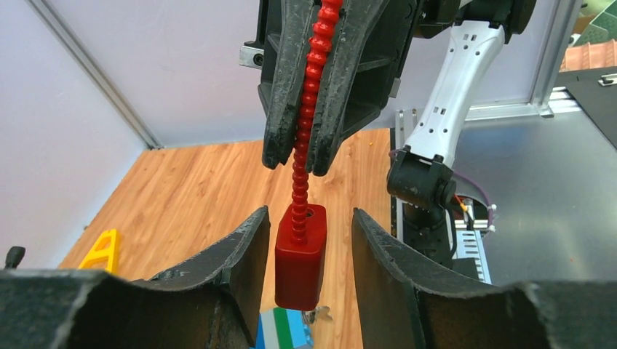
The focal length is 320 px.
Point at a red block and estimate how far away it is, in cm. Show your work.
Pixel: (298, 257)
Endpoints: (275, 254), (323, 259)
Apparent size = sqrt((323 - 275)^2 + (259 - 254)^2) = 48 px
Physical size: about 1.7 cm
Depth = focal length * physical size / apparent size = 320 * 1.7 / 48 = 11.3 cm
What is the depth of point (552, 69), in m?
0.607
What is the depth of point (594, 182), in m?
0.511
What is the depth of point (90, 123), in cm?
78.5
